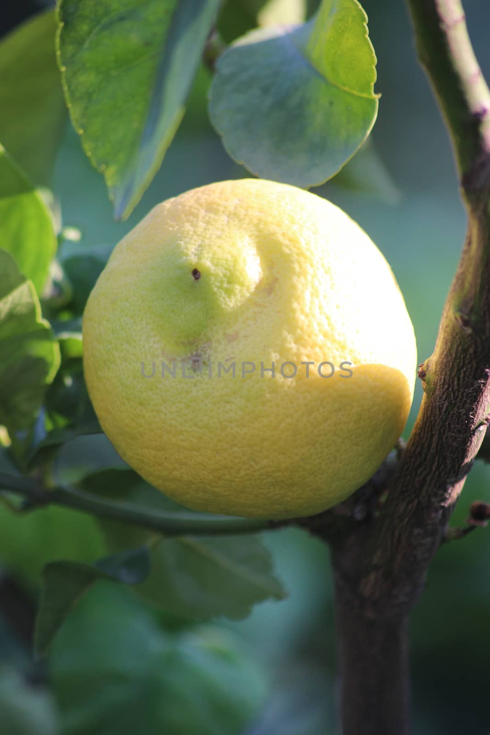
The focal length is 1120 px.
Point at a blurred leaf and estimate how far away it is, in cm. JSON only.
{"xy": [188, 558], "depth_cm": 29.9}
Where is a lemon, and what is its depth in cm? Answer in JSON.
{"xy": [250, 350], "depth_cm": 20.6}
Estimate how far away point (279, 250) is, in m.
0.213
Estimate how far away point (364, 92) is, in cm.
20.9
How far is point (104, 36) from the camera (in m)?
0.217
